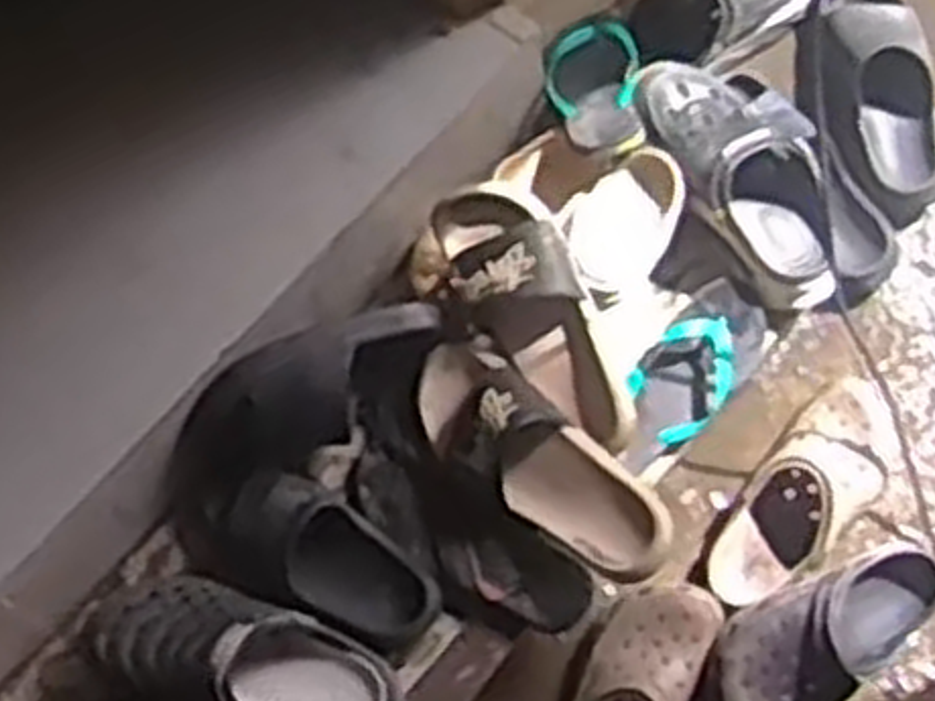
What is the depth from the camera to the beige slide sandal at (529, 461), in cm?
151.2
